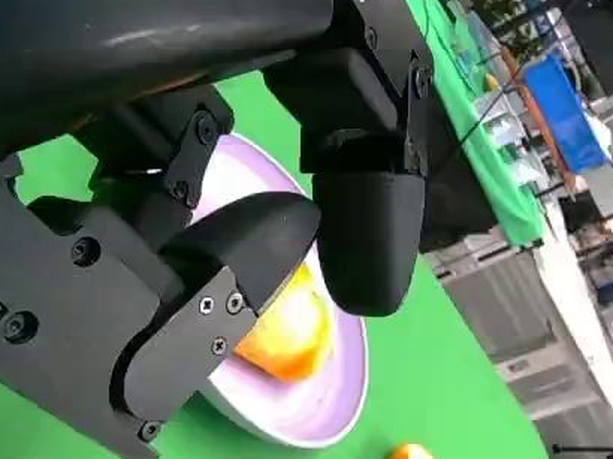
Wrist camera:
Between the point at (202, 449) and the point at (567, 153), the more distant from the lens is the point at (567, 153).
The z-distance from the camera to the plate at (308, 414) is thirty-five centimetres.
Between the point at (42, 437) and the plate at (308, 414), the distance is sixteen centimetres.
